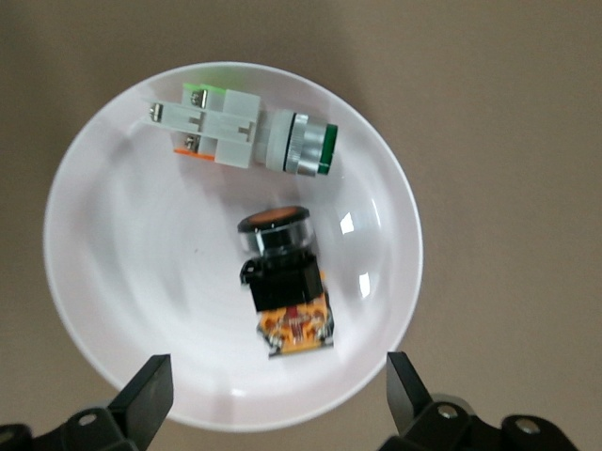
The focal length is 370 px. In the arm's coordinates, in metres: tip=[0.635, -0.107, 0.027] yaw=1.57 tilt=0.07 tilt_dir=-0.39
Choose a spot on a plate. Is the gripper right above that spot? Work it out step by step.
Plate: pixel (145, 257)
Going straight down, the gripper lands at: (281, 347)
Error right in the picture ≈ -0.074 m
Error up in the picture ≈ 0.038 m
Picture right, in the arm's axes = (cos(yaw), sin(yaw)) = (cos(1.57), sin(1.57)) = (0.001, 1.000)
Picture up, in the arm's axes = (-sin(yaw), cos(yaw)) = (-1.000, 0.001)
Move = error right × picture right + error up × picture up = -0.074 × (0.001, 1.000) + 0.038 × (-1.000, 0.001) = (-0.038, -0.074) m
Goal = tip + move = (0.635, -0.107) + (-0.038, -0.074) = (0.597, -0.181) m
Distance to move = √((-0.038)² + (-0.074)²) = 0.083 m
Lined up (within 0.02 m)? 0.083 ≥ 0.02, so no
